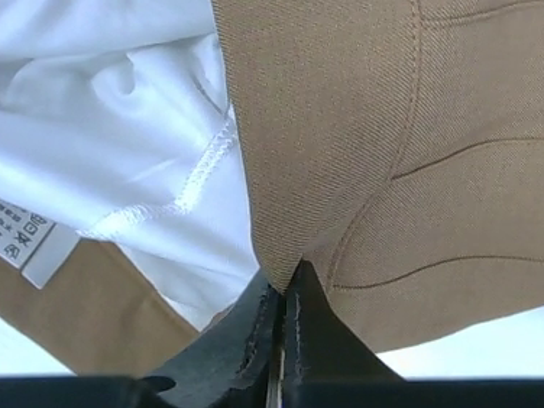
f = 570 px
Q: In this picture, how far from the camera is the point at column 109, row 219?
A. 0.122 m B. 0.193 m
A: B.
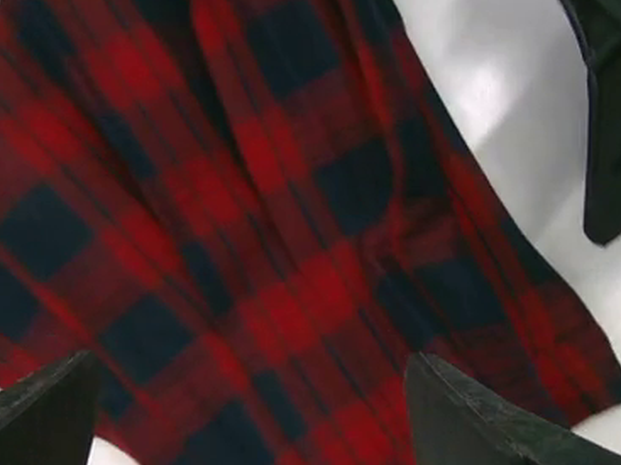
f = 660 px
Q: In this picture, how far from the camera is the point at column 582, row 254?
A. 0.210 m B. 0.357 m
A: B.
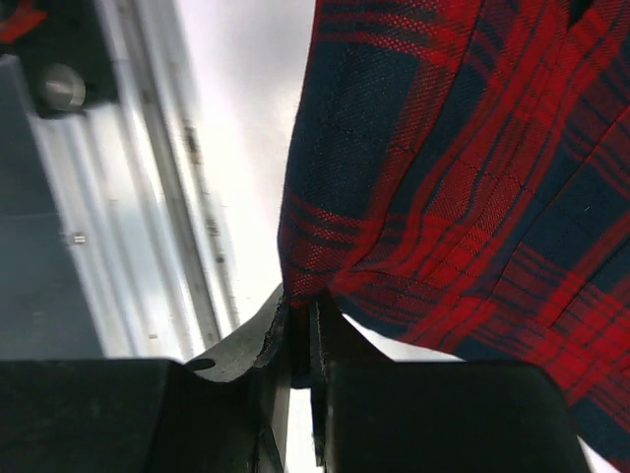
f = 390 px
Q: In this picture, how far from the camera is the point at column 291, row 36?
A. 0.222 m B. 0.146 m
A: A.
